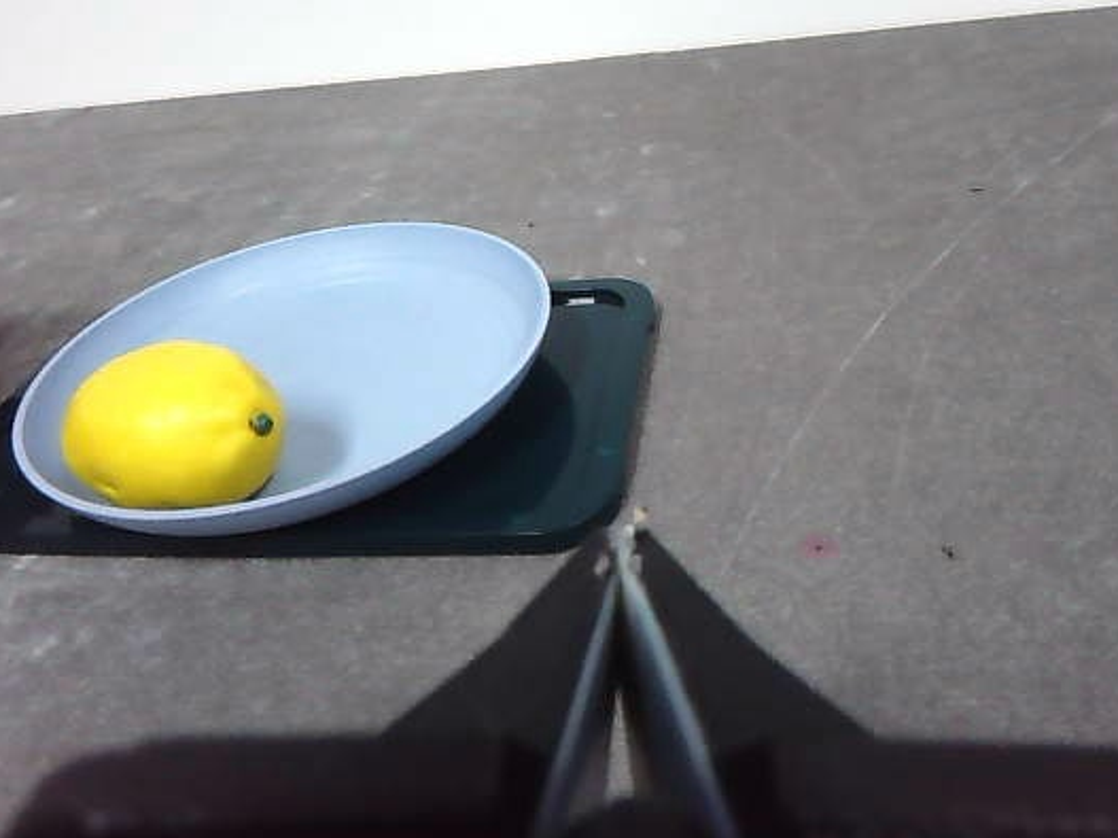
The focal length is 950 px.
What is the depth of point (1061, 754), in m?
0.058
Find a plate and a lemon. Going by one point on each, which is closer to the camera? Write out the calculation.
Plate: at (393, 334), depth ≈ 40.4 cm
Lemon: at (175, 425), depth ≈ 29.5 cm
Depths: 29.5 < 40.4
Closer: lemon
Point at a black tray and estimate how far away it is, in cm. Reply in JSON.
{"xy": [539, 478], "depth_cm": 32.6}
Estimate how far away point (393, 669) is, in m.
0.274
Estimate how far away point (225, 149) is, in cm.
65.6
